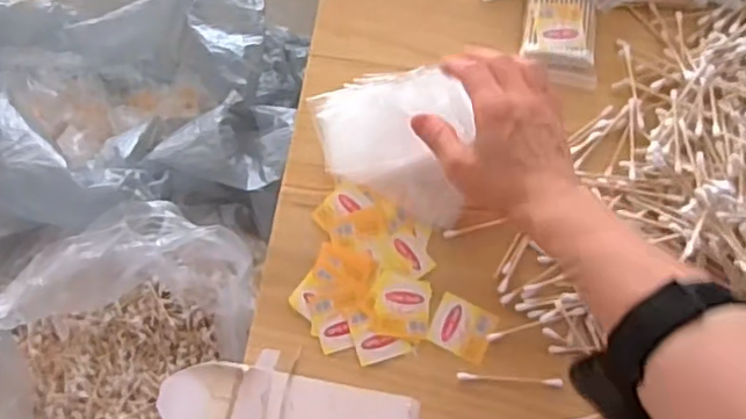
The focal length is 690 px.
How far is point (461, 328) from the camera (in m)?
0.488
